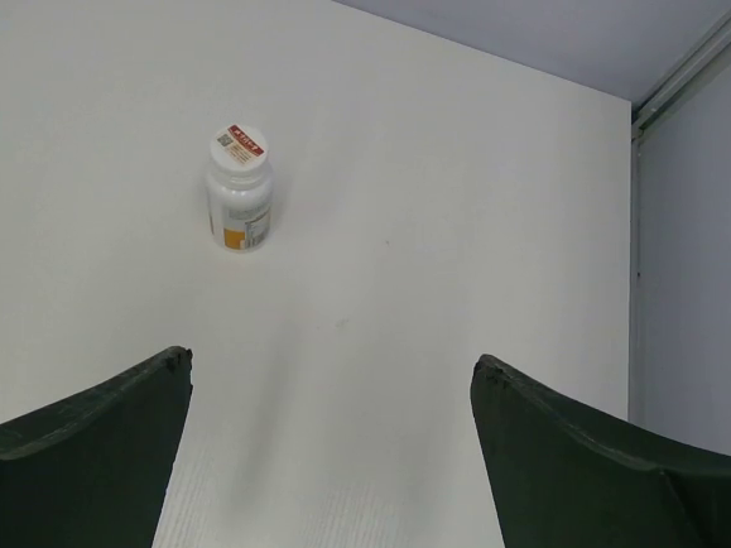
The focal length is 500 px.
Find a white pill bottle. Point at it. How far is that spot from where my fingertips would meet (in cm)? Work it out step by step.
Where the fingertips would meet: at (328, 362), depth ~ 14.9 cm
White pill bottle: at (239, 171), depth ~ 32.7 cm
Forward = object depth - fingertip depth = 32.7 - 14.9 = 17.8 cm
Right of the fingertips ~ -6.2 cm
Down from the fingertips ~ -10.5 cm
Total distance = sqrt(forward**2 + right**2 + down**2) = sqrt(17.8**2 + (-6.2)**2 + (-10.5)**2) = 21.6 cm
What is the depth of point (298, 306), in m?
0.412
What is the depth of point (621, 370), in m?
0.443
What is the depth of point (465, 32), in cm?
56.4
